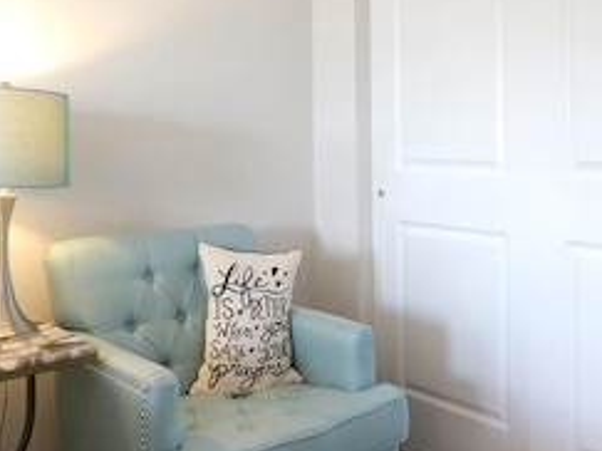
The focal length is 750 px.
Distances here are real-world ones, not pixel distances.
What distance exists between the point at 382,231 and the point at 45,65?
1316 mm

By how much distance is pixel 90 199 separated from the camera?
251 centimetres

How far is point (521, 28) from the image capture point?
221cm

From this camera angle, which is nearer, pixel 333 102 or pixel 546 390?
pixel 546 390

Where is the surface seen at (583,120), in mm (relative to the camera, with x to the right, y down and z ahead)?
(819, -305, 2064)

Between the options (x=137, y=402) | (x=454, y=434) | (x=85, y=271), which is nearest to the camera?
(x=137, y=402)

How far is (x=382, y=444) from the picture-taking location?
6.73 feet

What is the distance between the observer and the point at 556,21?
2.10 metres

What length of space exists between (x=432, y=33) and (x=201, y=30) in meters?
0.83

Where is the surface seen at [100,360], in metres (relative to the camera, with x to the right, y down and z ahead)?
(-0.49, 0.33, 1.98)

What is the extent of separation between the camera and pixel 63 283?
7.24ft

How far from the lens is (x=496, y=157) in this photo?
2383 millimetres

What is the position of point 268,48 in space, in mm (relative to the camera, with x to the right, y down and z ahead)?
(-117, -697, 2882)

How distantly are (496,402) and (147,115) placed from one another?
1.53 metres

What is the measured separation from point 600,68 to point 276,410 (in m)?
1.30

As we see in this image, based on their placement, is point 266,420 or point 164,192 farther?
point 164,192

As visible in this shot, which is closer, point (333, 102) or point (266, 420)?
point (266, 420)

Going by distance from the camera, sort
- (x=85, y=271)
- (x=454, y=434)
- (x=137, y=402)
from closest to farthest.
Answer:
(x=137, y=402), (x=85, y=271), (x=454, y=434)

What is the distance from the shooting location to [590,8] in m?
2.01

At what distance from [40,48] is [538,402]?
6.22ft

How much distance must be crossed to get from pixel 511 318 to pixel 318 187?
1006mm

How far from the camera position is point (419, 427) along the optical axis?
2778 millimetres

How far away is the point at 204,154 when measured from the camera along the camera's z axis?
9.04 ft
